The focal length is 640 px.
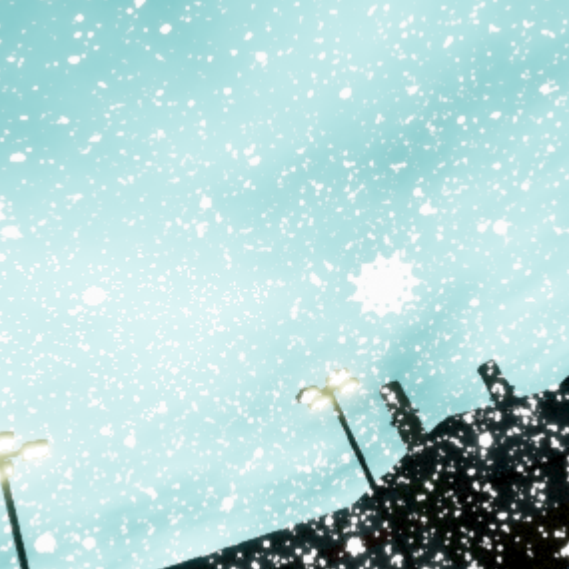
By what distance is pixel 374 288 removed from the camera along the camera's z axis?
5.40 feet

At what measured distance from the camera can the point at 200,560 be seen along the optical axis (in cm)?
4048

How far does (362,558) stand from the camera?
44134 millimetres

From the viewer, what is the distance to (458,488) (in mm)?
55368

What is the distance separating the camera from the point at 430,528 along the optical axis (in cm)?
4708

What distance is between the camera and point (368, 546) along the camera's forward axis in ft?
147

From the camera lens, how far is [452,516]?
48.6 meters

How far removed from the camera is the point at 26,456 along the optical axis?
18.2m

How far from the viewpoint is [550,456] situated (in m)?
55.0
